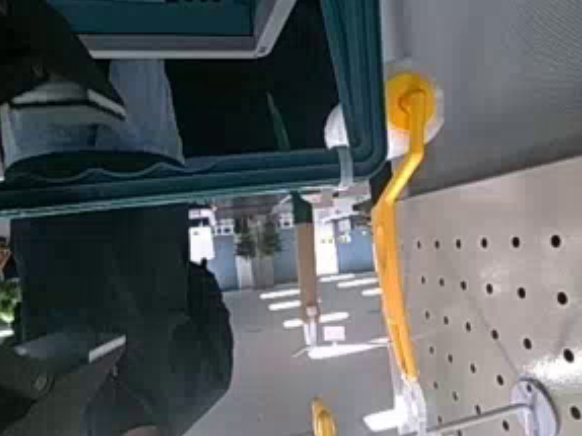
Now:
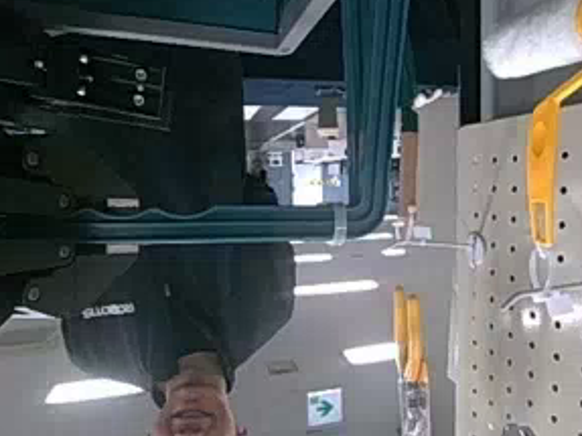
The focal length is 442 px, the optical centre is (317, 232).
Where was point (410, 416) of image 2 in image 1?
out of view
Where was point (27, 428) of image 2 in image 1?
out of view
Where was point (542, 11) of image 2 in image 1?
hidden
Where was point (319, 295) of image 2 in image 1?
[332, 361]
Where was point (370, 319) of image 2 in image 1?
[387, 384]
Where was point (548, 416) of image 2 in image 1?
out of view
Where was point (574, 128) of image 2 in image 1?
[461, 213]
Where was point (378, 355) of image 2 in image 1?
[399, 423]
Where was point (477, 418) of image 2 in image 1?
out of view
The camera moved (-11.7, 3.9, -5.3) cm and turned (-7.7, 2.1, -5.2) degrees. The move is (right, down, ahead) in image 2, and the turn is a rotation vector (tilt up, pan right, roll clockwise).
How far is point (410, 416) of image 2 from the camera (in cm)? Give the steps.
In image 1: out of view, so can't triangulate
Depth ≈ 47.6 cm
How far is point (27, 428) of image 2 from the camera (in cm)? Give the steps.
In image 1: out of view, so can't triangulate
Depth ≈ 277.2 cm
